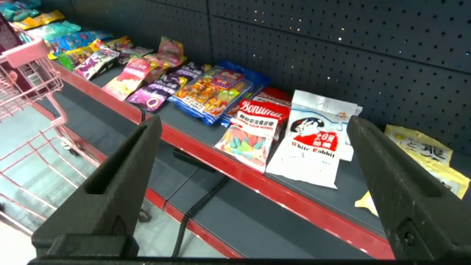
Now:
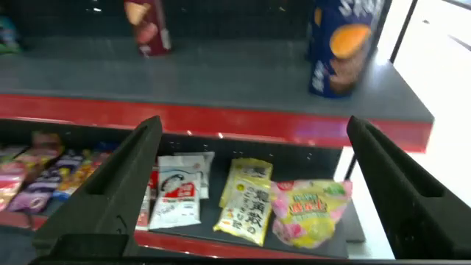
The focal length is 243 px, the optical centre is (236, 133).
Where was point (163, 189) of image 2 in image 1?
[294, 130]
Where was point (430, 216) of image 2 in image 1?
on the gripper
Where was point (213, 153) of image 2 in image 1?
[359, 108]
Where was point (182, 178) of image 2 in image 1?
[321, 124]
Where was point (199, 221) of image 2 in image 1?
[334, 186]
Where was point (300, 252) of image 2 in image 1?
out of view
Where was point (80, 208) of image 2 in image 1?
on the gripper
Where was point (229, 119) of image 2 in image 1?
out of view
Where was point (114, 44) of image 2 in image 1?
out of view
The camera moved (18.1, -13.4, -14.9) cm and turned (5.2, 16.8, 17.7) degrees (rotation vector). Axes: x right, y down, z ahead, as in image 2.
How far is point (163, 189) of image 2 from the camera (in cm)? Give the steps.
In image 1: (294, 130)
Lens distortion: small
With the camera's turn undone = (294, 130) rotated by (-5.2, -16.8, -17.7) degrees = (223, 145)
Shift in x = 223 − 163 = 60 px
Pixels from centre = 223 − 236 = -13 px
Depth = (focal length × move right − pixels from centre × move ahead) / shift = (243 × 18.1 − (-13) × (-14.9)) / 60 = (4398.3 − 193.7) / 60 = 4204.6 / 60 = 70.1 cm
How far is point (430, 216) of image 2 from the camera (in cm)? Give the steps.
In image 1: it moves with the camera, so can't triangulate
Depth by eye ≈ 6.9 cm
